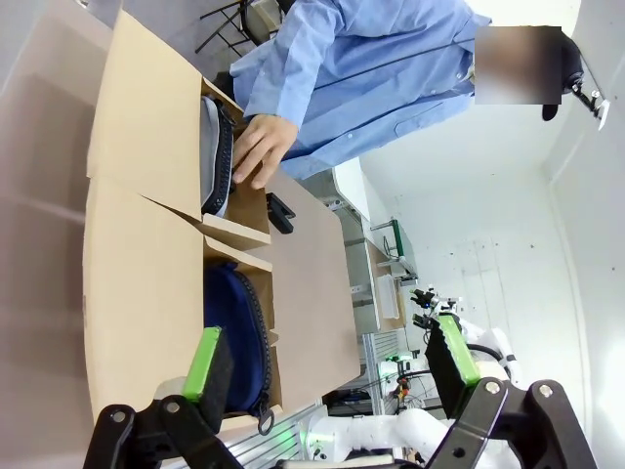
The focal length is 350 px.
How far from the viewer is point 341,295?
1167 mm

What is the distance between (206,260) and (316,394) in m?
0.513

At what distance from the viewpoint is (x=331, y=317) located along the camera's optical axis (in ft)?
3.392

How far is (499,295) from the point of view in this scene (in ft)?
10.597

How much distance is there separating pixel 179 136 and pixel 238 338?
0.905ft

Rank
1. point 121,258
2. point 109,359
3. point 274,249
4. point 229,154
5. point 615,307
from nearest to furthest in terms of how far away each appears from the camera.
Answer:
point 109,359, point 121,258, point 229,154, point 274,249, point 615,307

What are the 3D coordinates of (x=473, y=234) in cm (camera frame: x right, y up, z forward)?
(174.3, 6.1, 357.7)

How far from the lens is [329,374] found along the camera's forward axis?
0.935 metres

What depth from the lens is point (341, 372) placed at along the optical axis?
3.349 ft

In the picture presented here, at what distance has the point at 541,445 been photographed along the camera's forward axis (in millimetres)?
71

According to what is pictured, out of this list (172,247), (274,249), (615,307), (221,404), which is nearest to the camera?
(221,404)

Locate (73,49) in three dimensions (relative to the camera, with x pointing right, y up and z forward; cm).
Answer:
(-32.4, 25.8, 35.3)

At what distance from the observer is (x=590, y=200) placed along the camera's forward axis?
2.615 m

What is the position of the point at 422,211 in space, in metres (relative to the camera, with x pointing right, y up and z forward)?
(1.262, 0.322, 3.926)

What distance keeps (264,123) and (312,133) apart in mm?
376

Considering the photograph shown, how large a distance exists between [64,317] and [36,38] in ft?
1.132

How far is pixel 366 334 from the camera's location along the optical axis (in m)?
2.166

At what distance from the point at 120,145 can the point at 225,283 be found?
24.8 cm

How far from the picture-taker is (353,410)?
2.197m

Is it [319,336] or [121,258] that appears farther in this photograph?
[319,336]

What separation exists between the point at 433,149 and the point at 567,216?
1645mm

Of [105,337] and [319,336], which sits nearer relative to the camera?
[105,337]

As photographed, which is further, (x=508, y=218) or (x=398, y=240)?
(x=508, y=218)
